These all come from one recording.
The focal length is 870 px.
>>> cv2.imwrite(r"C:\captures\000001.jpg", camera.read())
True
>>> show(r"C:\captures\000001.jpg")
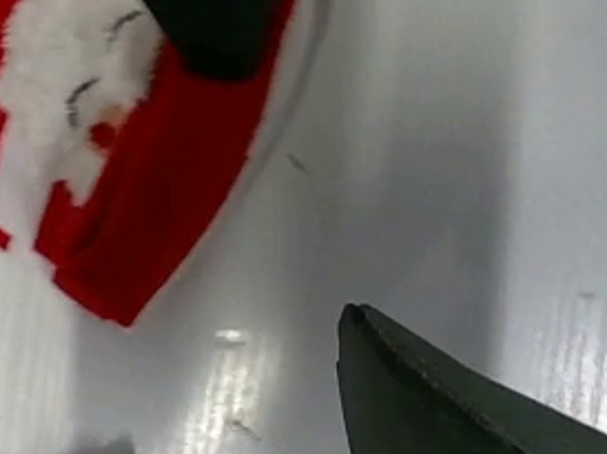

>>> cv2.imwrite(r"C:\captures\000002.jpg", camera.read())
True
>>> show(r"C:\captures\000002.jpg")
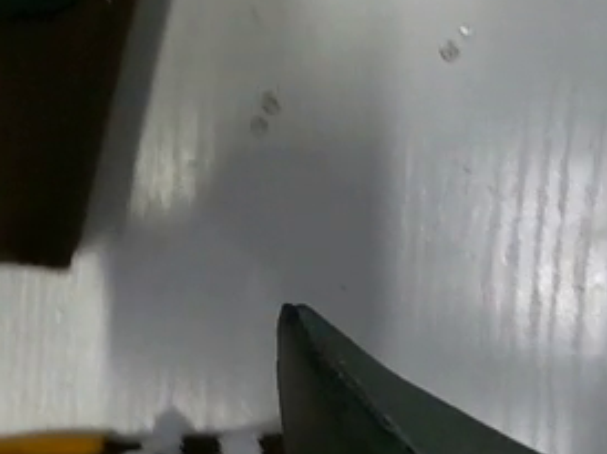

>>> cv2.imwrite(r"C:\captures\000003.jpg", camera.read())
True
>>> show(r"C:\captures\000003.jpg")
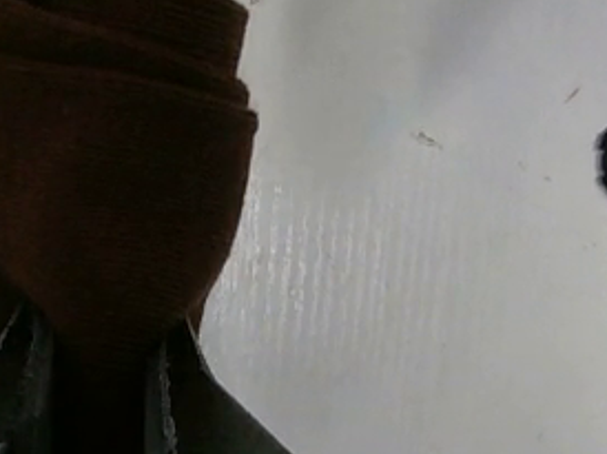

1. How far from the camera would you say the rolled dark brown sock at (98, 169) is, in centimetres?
11.7 cm
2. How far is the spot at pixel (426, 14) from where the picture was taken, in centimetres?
18.9 cm
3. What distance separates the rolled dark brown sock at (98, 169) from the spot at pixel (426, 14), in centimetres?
9.7 cm
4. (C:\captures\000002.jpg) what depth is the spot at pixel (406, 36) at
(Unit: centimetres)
18.9 cm
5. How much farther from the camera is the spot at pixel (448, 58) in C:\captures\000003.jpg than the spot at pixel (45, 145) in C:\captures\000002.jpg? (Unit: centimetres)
2.6 cm
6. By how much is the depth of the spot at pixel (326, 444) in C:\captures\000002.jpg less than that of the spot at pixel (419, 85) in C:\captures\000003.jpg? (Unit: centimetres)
8.0 cm
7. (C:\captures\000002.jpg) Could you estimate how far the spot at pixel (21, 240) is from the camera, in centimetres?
16.7 cm
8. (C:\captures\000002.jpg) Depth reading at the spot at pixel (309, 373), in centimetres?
12.3 cm
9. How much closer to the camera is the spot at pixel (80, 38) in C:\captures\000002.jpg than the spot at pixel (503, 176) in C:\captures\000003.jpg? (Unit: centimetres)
4.1 cm
